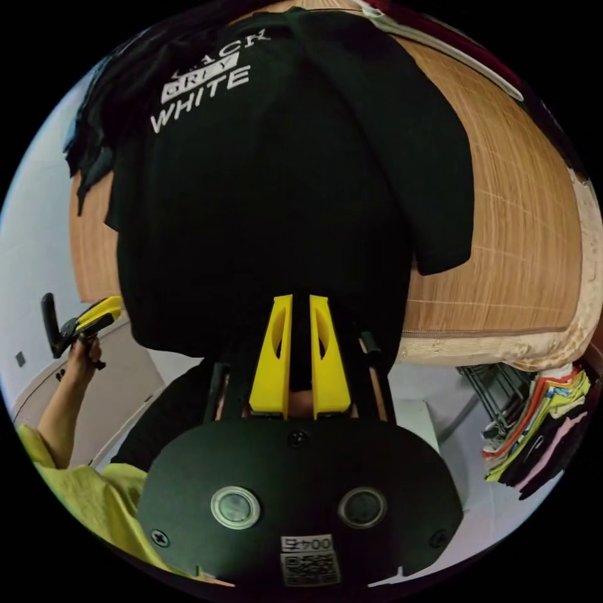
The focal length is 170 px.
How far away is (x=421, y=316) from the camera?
0.671ft

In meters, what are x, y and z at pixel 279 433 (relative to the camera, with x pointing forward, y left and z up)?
(0.046, 0.007, -0.040)

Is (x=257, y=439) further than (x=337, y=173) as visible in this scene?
No

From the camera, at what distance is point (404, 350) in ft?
0.75

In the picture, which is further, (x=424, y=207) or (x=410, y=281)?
(x=410, y=281)

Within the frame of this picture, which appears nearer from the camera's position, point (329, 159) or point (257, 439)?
point (257, 439)

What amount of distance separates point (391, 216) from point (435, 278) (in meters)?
0.10

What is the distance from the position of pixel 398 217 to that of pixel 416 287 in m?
0.09

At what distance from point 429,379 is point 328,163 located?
153.1cm

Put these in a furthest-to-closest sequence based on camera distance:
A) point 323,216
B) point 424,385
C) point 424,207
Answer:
point 424,385
point 323,216
point 424,207

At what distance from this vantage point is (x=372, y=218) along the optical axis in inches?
6.35

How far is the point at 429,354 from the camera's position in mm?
220

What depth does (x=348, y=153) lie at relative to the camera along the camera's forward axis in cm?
14.2

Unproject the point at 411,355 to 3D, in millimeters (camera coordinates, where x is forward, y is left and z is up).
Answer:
(229, -169, -76)

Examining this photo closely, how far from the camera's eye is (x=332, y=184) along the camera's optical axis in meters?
0.16

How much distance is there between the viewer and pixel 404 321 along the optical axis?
0.703ft

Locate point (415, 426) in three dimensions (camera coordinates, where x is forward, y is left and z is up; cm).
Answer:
(91.1, -82.9, -86.5)

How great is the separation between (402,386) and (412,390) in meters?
0.11

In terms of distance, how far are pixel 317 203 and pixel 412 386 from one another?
149.0cm

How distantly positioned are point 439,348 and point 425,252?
0.17 m

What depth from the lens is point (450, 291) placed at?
0.18 meters

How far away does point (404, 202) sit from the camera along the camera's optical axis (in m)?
0.13

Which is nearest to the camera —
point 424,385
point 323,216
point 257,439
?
point 257,439
